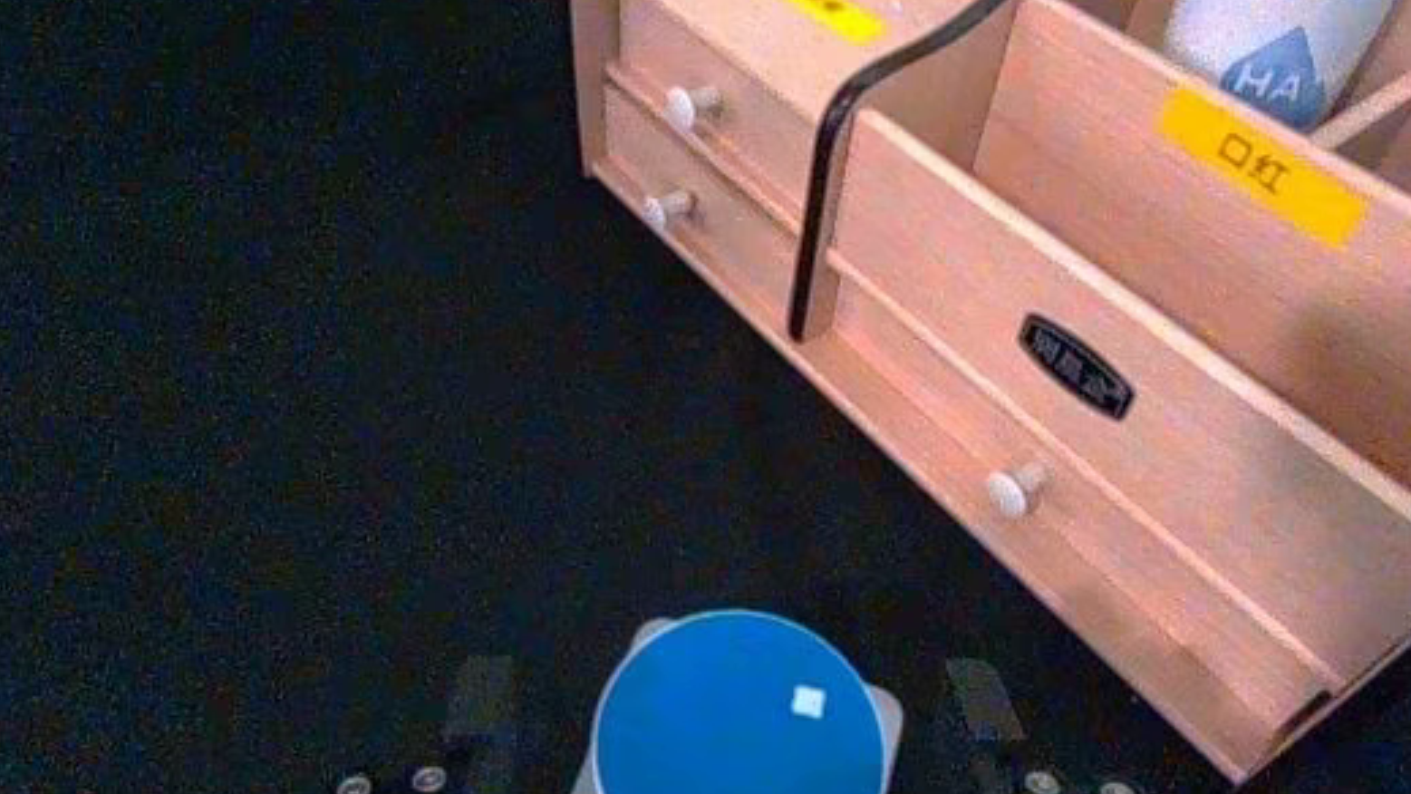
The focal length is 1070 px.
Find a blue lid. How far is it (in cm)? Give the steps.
Location: (735, 730)
Edge pixels: (594, 755), (882, 755)
Size in the image = 882 - 594 = 288 px
Actual size ~ 5.2 cm
Distance = focal length * actual size / size in the image = 1070 * 5.2 / 288 = 19.3 cm
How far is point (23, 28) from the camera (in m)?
0.436
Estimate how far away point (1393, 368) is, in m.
0.237
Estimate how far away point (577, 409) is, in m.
0.314
